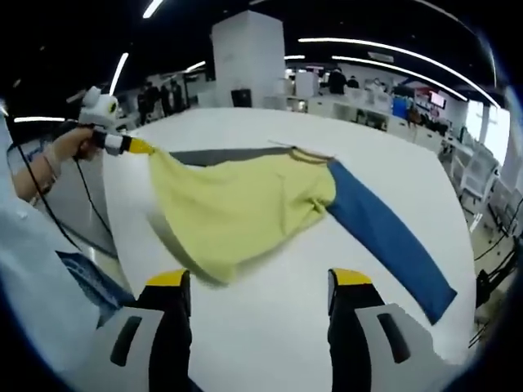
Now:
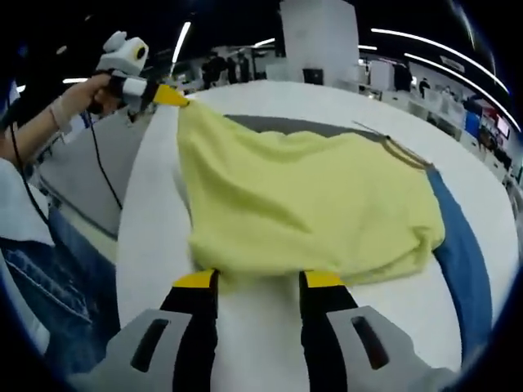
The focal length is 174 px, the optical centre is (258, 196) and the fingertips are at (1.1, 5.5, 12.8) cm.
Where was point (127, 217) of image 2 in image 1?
[119, 242]
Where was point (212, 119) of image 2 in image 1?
[171, 162]
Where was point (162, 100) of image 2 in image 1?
[134, 150]
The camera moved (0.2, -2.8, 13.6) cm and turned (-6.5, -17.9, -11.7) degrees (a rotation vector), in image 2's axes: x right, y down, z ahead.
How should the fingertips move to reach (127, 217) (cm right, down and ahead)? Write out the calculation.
Same point in image 1: (119, 242)
Lens distortion: too large to triangulate
Depth: about 20.3 cm
Right of the camera: about -19.6 cm
Down from the camera: about 3.1 cm
Offset = (right, down, depth) - fingertips = (-19.6, 3.1, 20.3) - (1.1, 5.5, 12.8) = (-20.7, -2.4, 7.5) cm
Between the fingers? no
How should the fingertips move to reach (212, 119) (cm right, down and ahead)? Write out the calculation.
Same point in image 1: (171, 162)
Lens distortion: too large to triangulate
Depth: about 20.4 cm
Right of the camera: about -6.0 cm
Down from the camera: about -10.0 cm
Offset = (right, down, depth) - fingertips = (-6.0, -10.0, 20.4) - (1.1, 5.5, 12.8) = (-7.1, -15.5, 7.6) cm
Between the fingers? no
